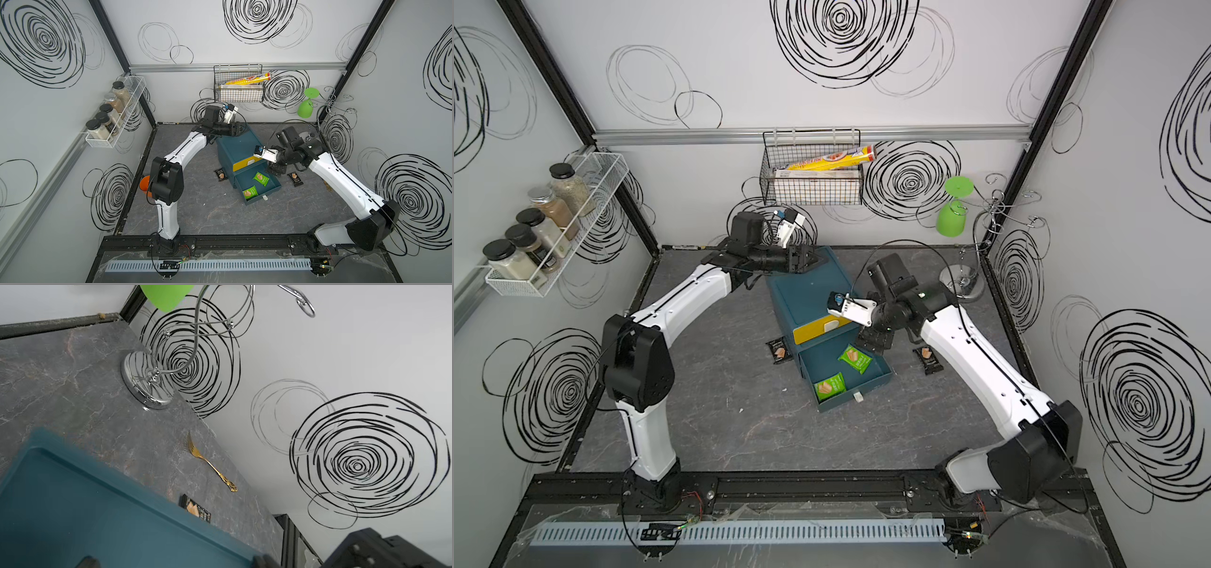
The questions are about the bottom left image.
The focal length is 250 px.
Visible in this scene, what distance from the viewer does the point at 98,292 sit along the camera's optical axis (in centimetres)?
50.4

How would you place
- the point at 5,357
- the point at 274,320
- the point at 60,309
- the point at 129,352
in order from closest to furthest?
the point at 5,357
the point at 60,309
the point at 129,352
the point at 274,320

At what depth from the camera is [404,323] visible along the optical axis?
0.56 metres

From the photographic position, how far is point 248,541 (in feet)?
1.95

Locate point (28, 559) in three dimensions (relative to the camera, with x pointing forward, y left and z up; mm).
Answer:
(85, 80, -51)

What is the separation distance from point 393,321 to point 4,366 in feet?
2.31

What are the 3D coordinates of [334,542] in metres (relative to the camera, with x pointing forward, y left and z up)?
(0.803, -0.308, -0.319)

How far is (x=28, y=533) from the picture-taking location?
0.09 metres

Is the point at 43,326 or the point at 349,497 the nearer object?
the point at 43,326

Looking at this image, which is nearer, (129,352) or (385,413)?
(129,352)

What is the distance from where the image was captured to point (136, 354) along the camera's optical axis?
1.822ft

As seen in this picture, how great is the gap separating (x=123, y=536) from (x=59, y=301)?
49.8cm

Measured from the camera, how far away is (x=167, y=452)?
50.8cm

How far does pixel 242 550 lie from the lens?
0.618 ft

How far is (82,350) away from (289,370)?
1.572ft

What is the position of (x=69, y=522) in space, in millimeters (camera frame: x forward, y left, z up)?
(101, 72, -42)

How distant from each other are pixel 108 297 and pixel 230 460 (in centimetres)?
50.5

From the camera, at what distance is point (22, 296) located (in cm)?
34.9

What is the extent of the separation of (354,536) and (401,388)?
0.47 metres

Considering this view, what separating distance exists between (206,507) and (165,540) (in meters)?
0.40

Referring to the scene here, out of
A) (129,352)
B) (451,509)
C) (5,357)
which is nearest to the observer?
(5,357)

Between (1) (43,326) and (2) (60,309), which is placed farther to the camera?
(2) (60,309)

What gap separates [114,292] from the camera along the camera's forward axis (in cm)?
55.7
